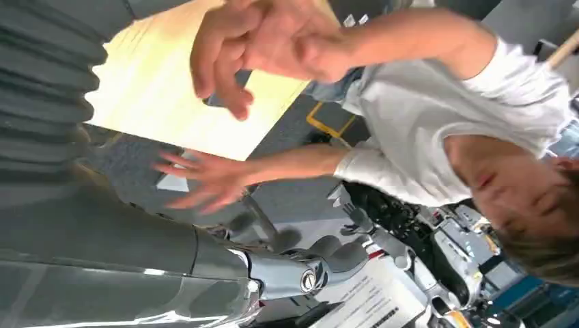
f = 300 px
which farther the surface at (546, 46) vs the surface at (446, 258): the surface at (546, 46)
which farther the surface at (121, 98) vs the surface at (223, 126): the surface at (223, 126)
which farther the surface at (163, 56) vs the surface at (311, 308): the surface at (311, 308)
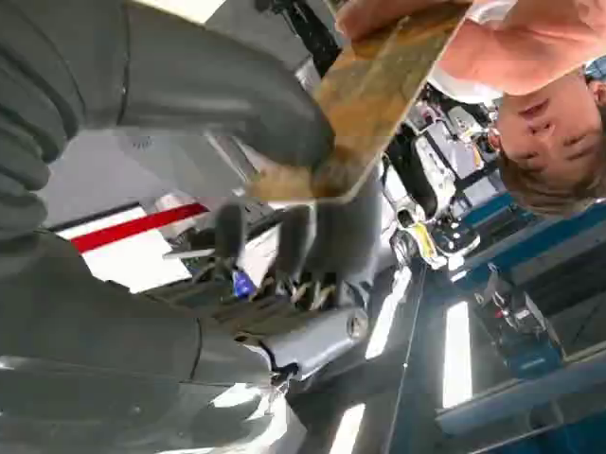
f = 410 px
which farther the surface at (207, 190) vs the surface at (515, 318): the surface at (515, 318)
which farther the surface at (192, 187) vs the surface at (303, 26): the surface at (303, 26)
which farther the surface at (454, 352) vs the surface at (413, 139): the surface at (454, 352)
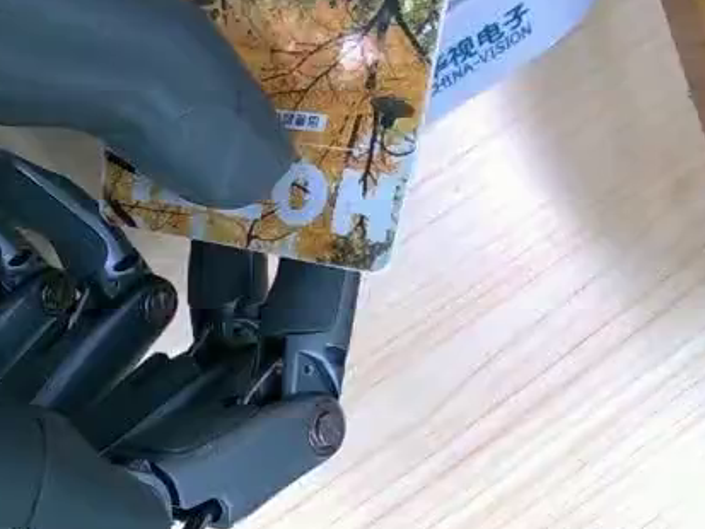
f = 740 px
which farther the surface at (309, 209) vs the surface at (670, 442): the surface at (670, 442)
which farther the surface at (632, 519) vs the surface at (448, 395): the surface at (632, 519)
